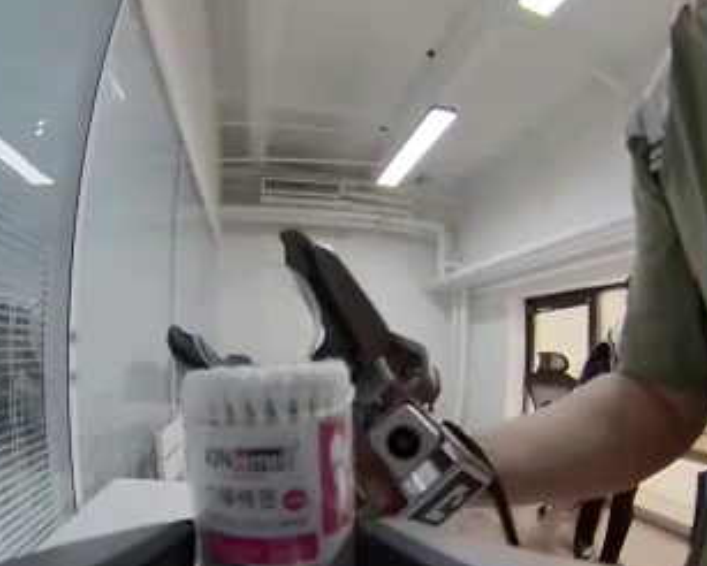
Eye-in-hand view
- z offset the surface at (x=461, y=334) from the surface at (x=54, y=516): 12.5 ft.
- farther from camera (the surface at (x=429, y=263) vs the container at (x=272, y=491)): The surface at (x=429, y=263).
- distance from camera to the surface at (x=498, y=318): 12.8 ft.
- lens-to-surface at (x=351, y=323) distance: 0.6 ft.
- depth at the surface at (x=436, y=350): 14.6 ft.
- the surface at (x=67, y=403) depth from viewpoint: 1.8 ft.
